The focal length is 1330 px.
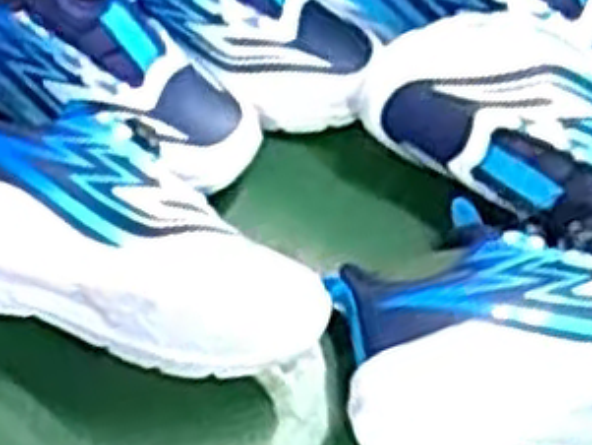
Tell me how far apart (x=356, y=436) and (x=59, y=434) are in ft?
0.51

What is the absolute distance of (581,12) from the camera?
792 mm

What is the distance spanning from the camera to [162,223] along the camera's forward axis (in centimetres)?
66.3

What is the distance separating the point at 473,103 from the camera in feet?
2.43

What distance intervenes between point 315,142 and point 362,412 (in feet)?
0.60

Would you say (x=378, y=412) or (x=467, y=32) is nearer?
(x=378, y=412)

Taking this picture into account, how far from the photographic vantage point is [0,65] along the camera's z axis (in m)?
0.74

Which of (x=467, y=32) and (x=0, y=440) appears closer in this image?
(x=0, y=440)

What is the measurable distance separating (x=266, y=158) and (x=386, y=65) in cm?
8.5

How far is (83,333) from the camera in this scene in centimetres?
70.5

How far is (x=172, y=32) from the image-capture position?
767 mm

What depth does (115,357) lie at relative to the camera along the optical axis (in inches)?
27.92

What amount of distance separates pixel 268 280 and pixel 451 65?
188mm

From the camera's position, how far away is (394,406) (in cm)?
68.4

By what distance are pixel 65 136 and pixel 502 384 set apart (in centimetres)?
25.4

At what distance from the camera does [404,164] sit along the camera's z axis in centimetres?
78.8

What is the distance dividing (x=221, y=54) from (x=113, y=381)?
0.661ft

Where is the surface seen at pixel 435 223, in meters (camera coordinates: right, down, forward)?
(0.079, 0.001, 0.787)

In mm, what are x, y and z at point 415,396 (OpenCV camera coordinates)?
(59, 88, 683)

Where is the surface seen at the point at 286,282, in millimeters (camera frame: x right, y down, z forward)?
(-5, 30, 669)

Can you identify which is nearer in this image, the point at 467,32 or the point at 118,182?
the point at 118,182
